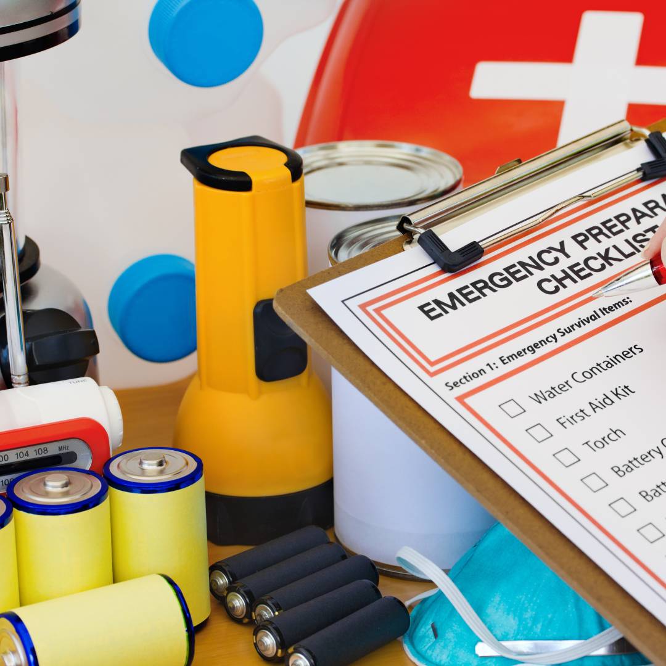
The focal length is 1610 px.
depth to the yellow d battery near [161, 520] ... 56.4 centimetres
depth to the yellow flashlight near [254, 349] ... 62.5 centimetres
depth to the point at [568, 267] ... 57.8 centimetres
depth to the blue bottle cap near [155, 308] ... 74.7 centimetres
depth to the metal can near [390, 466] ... 61.1 centimetres
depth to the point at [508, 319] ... 55.4 centimetres
